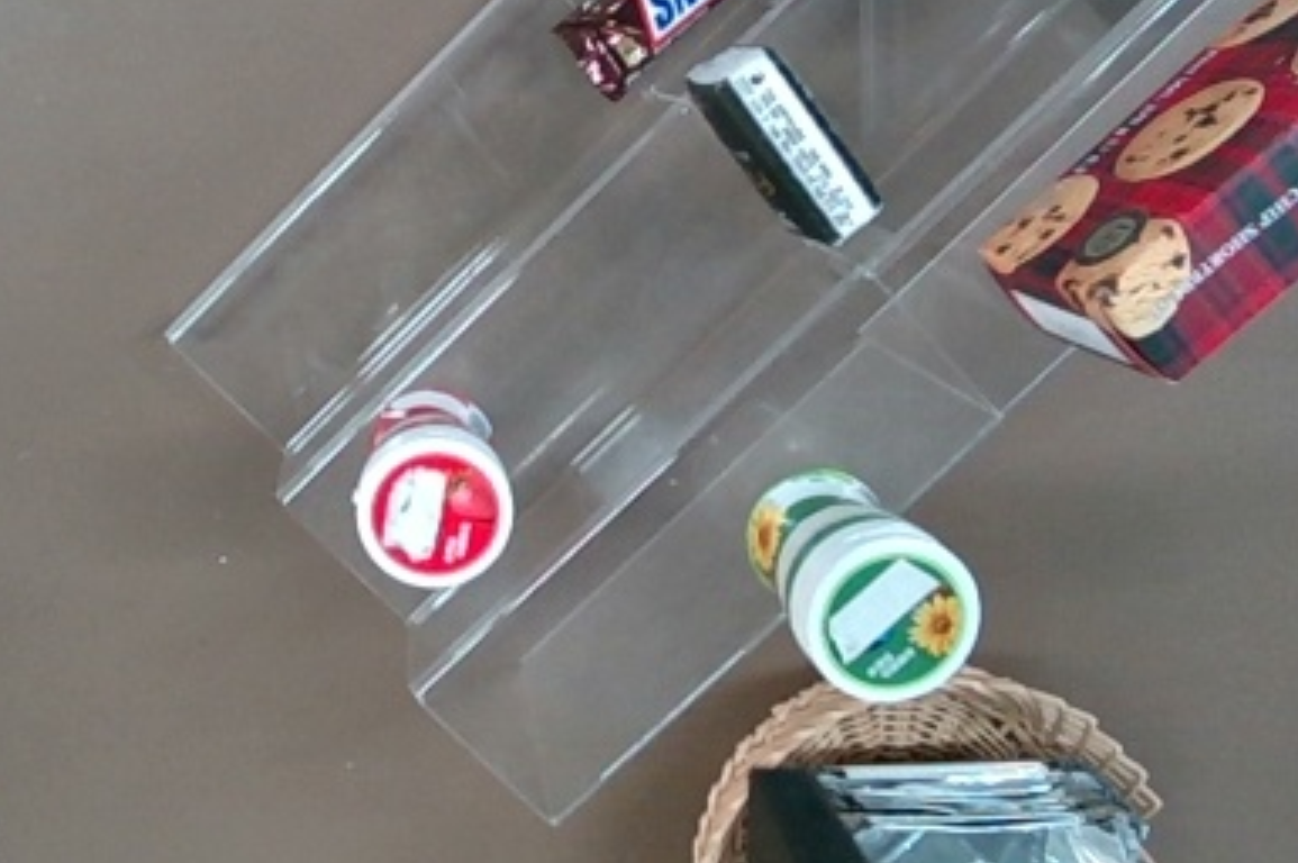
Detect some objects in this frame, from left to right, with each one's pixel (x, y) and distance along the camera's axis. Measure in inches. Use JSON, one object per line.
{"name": "white green lidded container", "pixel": [433, 500], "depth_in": 16.3}
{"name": "chocolate candy bar", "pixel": [750, 99], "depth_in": 17.1}
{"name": "white green lidded container", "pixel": [871, 598], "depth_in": 15.1}

